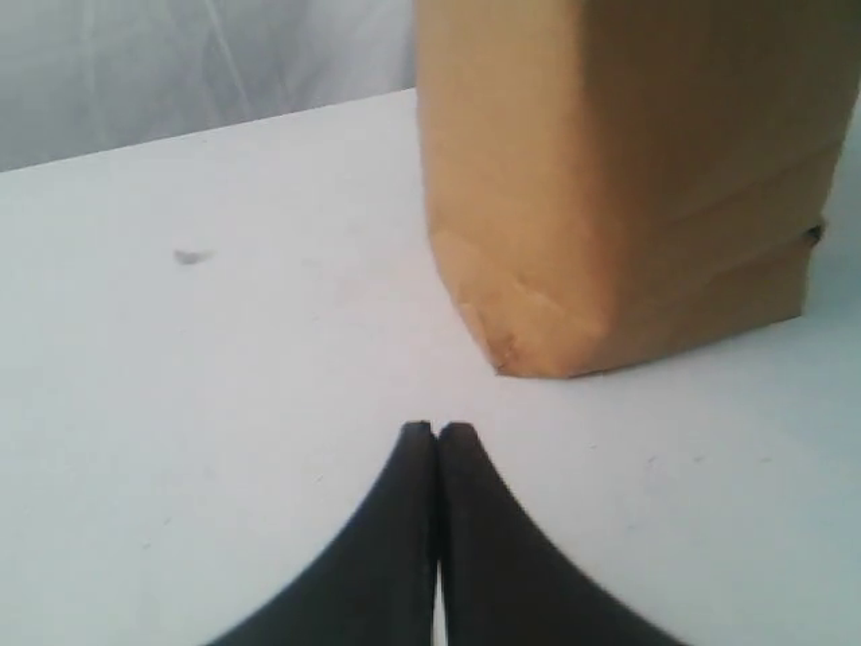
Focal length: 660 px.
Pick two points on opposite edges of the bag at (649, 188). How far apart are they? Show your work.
Actual size ≈ 22.9 cm
Edges: (425, 188), (829, 188)
Apparent size = 829 − 425 = 404 px
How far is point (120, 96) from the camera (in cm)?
72.6
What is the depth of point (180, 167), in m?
0.63
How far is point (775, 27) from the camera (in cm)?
27.3
